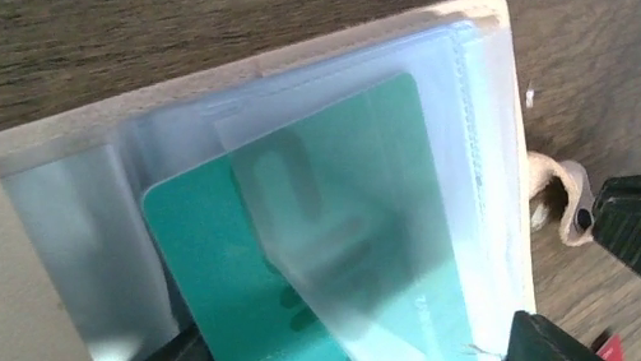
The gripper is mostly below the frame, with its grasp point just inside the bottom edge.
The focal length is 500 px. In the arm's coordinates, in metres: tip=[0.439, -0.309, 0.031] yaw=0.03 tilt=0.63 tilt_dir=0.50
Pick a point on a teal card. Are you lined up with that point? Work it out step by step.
Teal card: at (305, 243)
Where the gripper would land if lowered vertically: (363, 339)
Offset right in the image ~ -0.012 m
Offset up in the image ~ 0.022 m
Image right, in the arm's axes = (cos(yaw), sin(yaw)) = (cos(0.03), sin(0.03)) = (1.000, 0.030)
Image up, in the arm's axes = (-sin(yaw), cos(yaw)) = (-0.030, 1.000)
Move = offset right * image right + offset up * image up = -0.012 * (1.000, 0.030) + 0.022 * (-0.030, 1.000) = (-0.013, 0.022) m
New position = tip + move = (0.439, -0.309) + (-0.013, 0.022) = (0.426, -0.287) m
Distance to move = sqrt((-0.013)**2 + 0.022**2) = 0.026 m
Lined up (within 0.02 m)? 0.026 >= 0.02, so no
